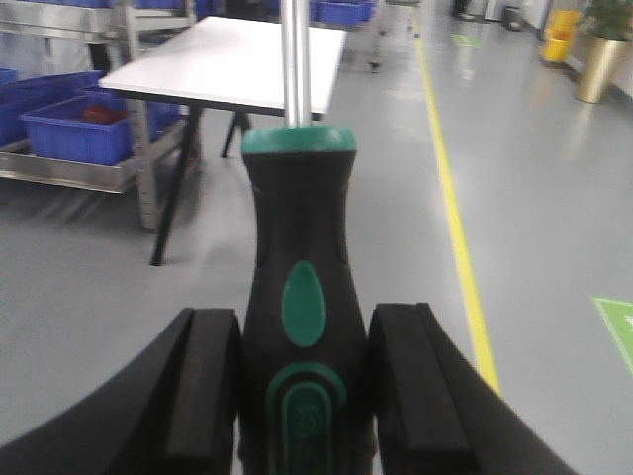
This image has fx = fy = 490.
**Question:** Could you check which is nearer to the camera, point x=469, y=234 or point x=282, y=348?
1. point x=469, y=234
2. point x=282, y=348
**Answer:** 2. point x=282, y=348

**Question:** What distance separates point x=165, y=430 from the camera?
1. 0.08 metres
2. 0.05 metres
**Answer:** 1. 0.08 metres

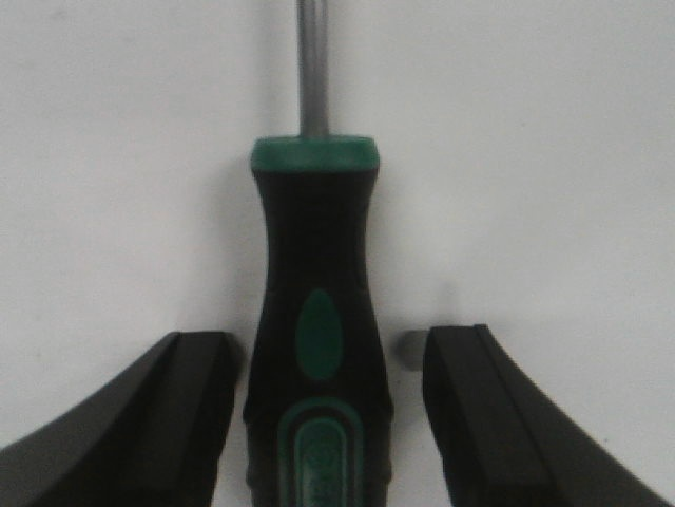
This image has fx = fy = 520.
**Question:** What distance separates point x=574, y=129 from the camera?
1. 0.04 metres
2. 0.12 metres
3. 0.07 metres
**Answer:** 2. 0.12 metres

